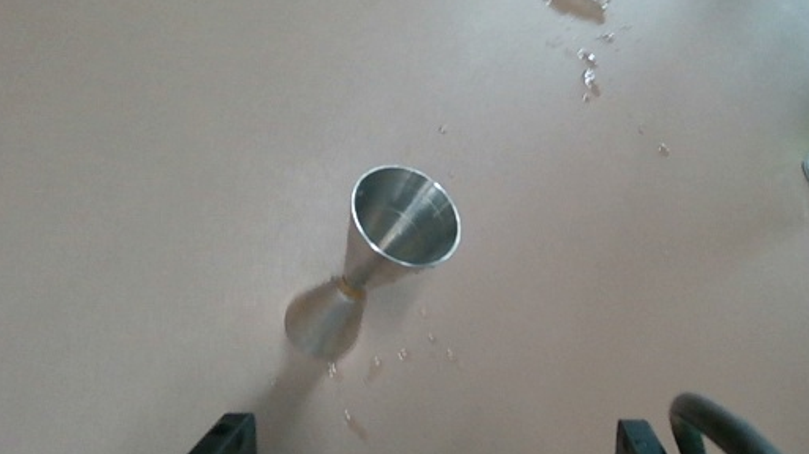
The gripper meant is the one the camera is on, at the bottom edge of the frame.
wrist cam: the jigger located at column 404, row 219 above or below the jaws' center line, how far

up: 5.2 centimetres

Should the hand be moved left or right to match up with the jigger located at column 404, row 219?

left

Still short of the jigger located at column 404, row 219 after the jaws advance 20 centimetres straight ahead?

no

